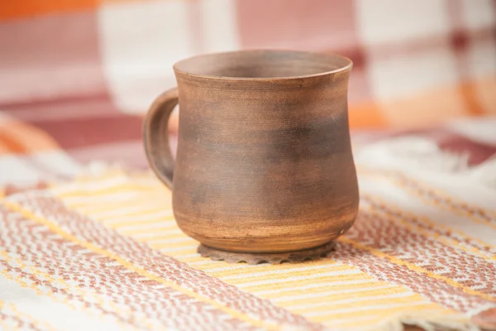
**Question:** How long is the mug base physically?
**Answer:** Best guess, 2.5 in.

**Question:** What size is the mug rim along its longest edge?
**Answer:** My estimate is 3.4 in.

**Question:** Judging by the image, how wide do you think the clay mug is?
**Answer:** About 4.3 in, judging by the image.

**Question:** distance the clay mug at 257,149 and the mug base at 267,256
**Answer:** Looks like 2.3 in.

